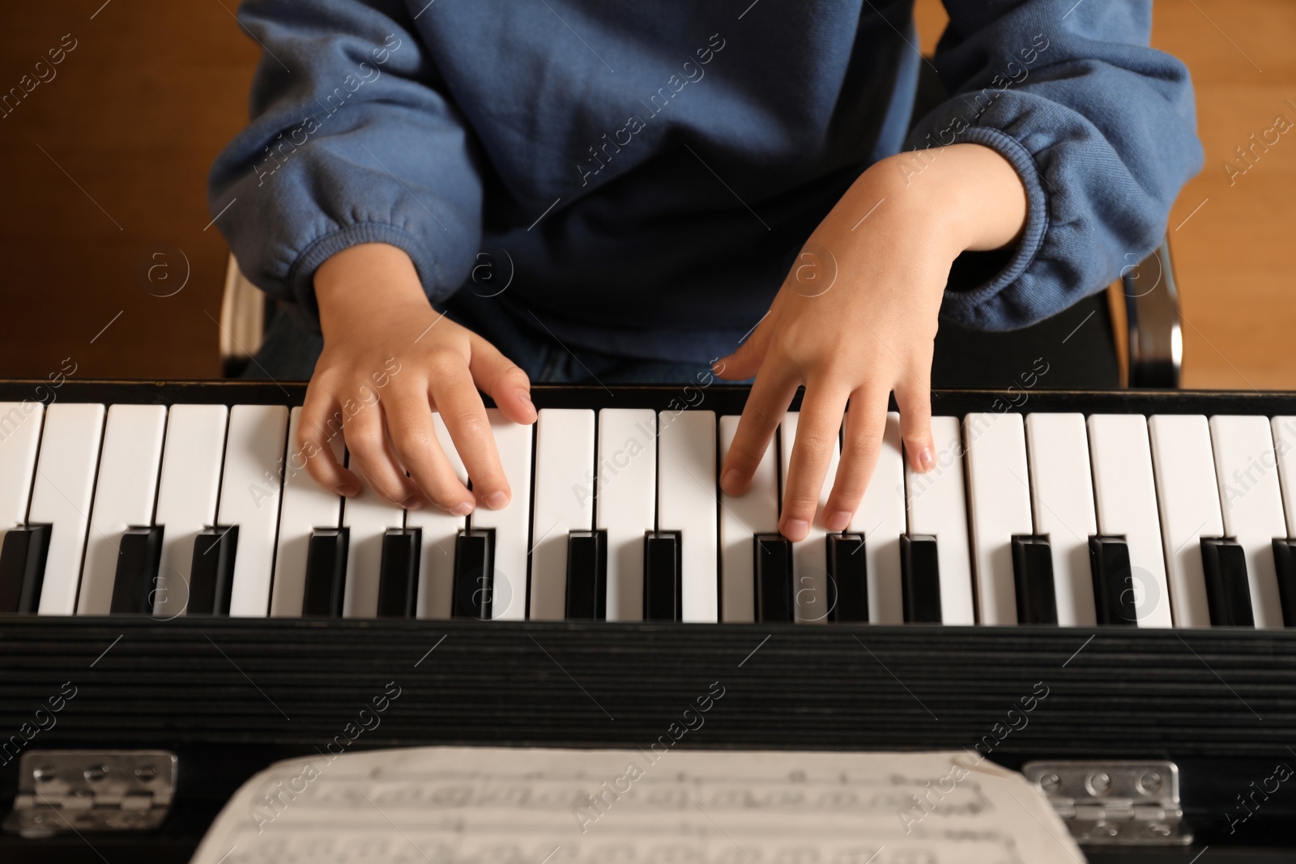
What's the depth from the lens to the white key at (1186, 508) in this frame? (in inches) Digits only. 16.3
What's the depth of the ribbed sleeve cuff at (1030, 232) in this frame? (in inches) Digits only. 17.7
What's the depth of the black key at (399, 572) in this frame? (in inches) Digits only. 16.0
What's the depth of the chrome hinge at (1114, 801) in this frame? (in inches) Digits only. 16.4
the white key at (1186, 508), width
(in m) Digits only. 0.021
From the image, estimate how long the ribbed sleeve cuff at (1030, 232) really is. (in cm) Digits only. 7.5
